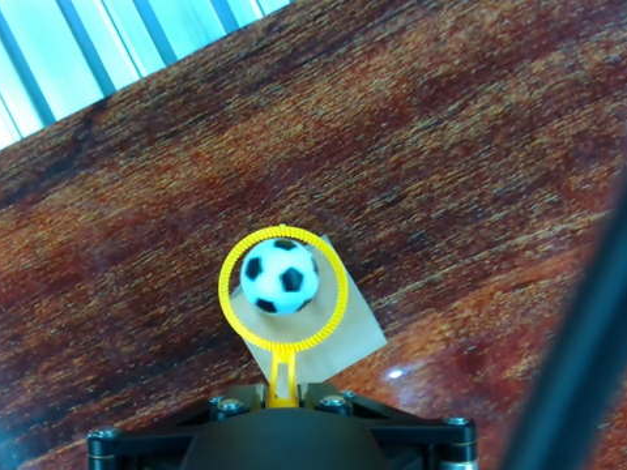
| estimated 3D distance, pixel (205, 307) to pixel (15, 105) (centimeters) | 16.4 |
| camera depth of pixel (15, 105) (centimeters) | 34.4 |
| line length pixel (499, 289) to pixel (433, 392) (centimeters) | 7.2 |
